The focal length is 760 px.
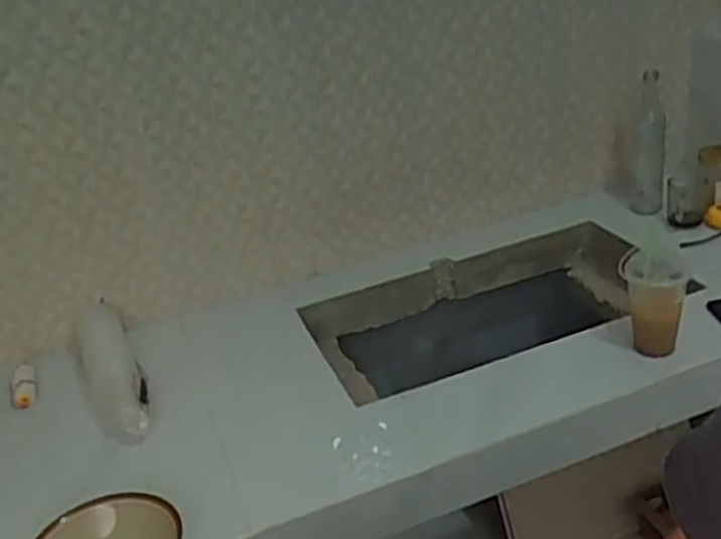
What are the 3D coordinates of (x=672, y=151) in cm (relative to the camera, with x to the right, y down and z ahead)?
(71.9, -27.3, 176.5)

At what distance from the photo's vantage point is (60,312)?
1.349m

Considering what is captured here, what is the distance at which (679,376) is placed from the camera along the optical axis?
1123mm

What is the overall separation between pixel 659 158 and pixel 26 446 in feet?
4.493

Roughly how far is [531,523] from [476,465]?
87.8 cm

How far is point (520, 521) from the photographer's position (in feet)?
5.869

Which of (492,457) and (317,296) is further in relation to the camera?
(317,296)

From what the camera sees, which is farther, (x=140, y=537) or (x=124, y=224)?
(x=124, y=224)

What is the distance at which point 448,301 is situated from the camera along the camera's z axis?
156.4 cm

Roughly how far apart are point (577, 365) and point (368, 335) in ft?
1.606

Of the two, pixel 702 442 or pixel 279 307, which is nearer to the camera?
pixel 702 442

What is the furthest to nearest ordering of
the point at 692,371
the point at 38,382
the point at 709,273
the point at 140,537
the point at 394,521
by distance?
the point at 709,273 → the point at 38,382 → the point at 692,371 → the point at 394,521 → the point at 140,537

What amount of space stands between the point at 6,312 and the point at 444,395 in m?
0.771

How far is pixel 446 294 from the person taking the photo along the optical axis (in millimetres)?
1550

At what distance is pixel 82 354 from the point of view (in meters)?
1.393

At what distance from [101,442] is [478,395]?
0.556 metres

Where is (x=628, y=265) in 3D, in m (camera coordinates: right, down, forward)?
(0.394, -0.005, 1.124)

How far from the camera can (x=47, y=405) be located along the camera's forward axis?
1.251m

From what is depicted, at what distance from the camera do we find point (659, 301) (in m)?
1.107

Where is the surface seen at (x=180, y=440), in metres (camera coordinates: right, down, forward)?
(-0.252, 0.241, 1.072)

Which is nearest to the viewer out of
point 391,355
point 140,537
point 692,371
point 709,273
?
point 140,537

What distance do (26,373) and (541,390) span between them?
83.7 centimetres

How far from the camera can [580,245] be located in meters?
1.596
